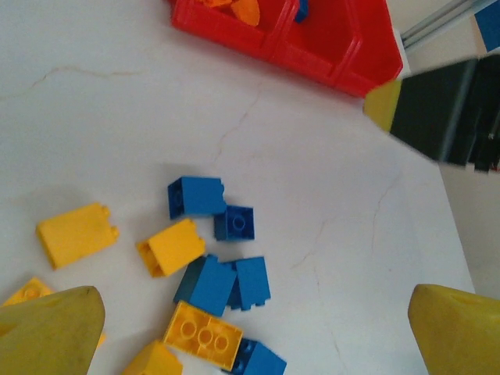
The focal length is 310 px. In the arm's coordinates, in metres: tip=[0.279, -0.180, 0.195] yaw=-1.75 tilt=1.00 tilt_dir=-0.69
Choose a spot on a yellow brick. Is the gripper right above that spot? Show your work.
Yellow brick: at (70, 236)
Where the gripper would land: (111, 305)
Gap right in the picture ≈ -0.039 m
Gap up in the picture ≈ 0.041 m
Picture right, in the arm's axes = (cos(yaw), sin(yaw)) = (cos(-1.75), sin(-1.75)) = (-0.178, -0.984)
Picture up, in the arm's axes = (-sin(yaw), cos(yaw)) = (0.984, -0.178)
Move = gap right × picture right + gap up × picture up = -0.039 × (-0.178, -0.984) + 0.041 × (0.984, -0.178) = (0.047, 0.031) m
New position = tip + move = (0.279, -0.180) + (0.047, 0.031) = (0.326, -0.149) m
Distance to move = √(0.047² + 0.031²) = 0.056 m
Lined up (within 0.02 m)? 0.056 ≥ 0.02, so no
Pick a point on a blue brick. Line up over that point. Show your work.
Blue brick: at (233, 226)
Where the gripper would land: (111, 305)
Gap right in the picture ≈ 0.090 m
Gap up in the picture ≈ 0.068 m
Picture right, in the arm's axes = (cos(yaw), sin(yaw)) = (cos(-1.75), sin(-1.75)) = (-0.178, -0.984)
Picture up, in the arm's axes = (-sin(yaw), cos(yaw)) = (0.984, -0.178)
Move = gap right × picture right + gap up × picture up = 0.090 × (-0.178, -0.984) + 0.068 × (0.984, -0.178) = (0.051, -0.101) m
New position = tip + move = (0.279, -0.180) + (0.051, -0.101) = (0.330, -0.281) m
Distance to move = √(0.051² + (-0.101)²) = 0.113 m
Lined up already (within 0.02 m)? 0.113 ≥ 0.02, so no
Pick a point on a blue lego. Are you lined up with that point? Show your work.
Blue lego: at (193, 195)
Where the gripper would land: (111, 305)
Gap right in the picture ≈ 0.045 m
Gap up in the picture ≈ 0.085 m
Picture right, in the arm's axes = (cos(yaw), sin(yaw)) = (cos(-1.75), sin(-1.75)) = (-0.178, -0.984)
Picture up, in the arm's axes = (-sin(yaw), cos(yaw)) = (0.984, -0.178)
Move = gap right × picture right + gap up × picture up = 0.045 × (-0.178, -0.984) + 0.085 × (0.984, -0.178) = (0.076, -0.059) m
New position = tip + move = (0.279, -0.180) + (0.076, -0.059) = (0.355, -0.239) m
Distance to move = √(0.076² + (-0.059)²) = 0.096 m
Lined up (within 0.02 m)? 0.096 ≥ 0.02, so no
